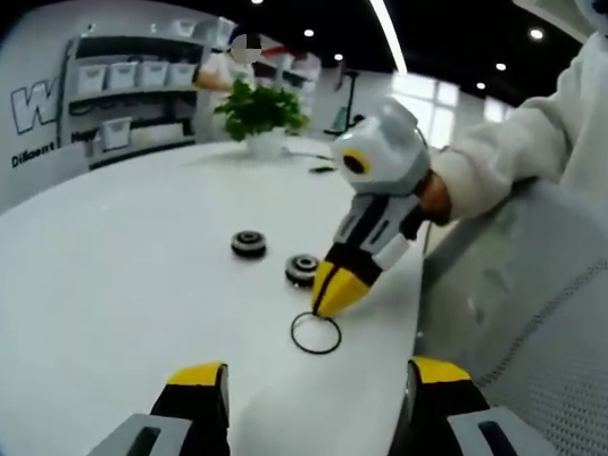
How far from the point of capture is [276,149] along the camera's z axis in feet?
2.987

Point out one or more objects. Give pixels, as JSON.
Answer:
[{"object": "thin black rubber ring", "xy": [316, 332]}]

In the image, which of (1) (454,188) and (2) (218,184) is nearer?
(1) (454,188)

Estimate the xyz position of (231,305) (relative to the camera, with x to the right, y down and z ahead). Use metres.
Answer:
(-0.068, 0.070, 0.209)

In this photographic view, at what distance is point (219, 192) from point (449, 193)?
0.430 meters

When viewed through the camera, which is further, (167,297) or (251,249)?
(251,249)

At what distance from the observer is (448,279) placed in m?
0.282

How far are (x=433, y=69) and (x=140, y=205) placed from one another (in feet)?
18.598

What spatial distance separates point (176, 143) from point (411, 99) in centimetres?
452.5

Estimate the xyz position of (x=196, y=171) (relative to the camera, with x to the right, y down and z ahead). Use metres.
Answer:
(-0.319, -0.174, 0.654)

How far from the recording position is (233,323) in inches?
7.48

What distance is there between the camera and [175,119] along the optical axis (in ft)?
7.896

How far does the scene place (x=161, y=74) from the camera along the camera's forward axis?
159.9cm

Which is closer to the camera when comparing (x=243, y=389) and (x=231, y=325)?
(x=243, y=389)

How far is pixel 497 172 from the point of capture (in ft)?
0.681

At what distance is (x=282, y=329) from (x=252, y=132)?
0.783 metres

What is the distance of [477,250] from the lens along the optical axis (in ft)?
0.830

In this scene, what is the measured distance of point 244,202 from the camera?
1.459 feet
